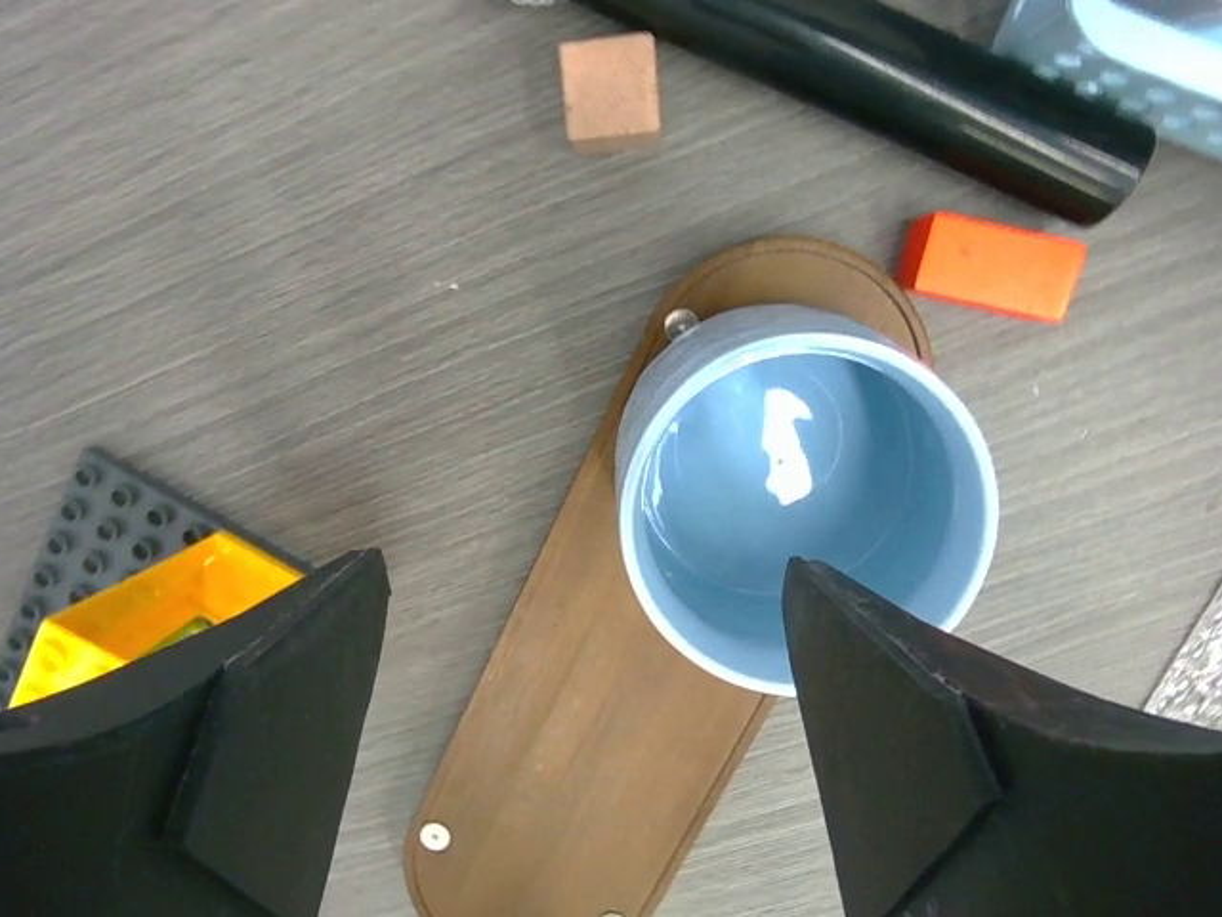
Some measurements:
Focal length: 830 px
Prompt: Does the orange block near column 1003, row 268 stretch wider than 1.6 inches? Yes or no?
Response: No

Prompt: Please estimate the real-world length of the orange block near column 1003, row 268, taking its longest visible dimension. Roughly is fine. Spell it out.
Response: Two inches

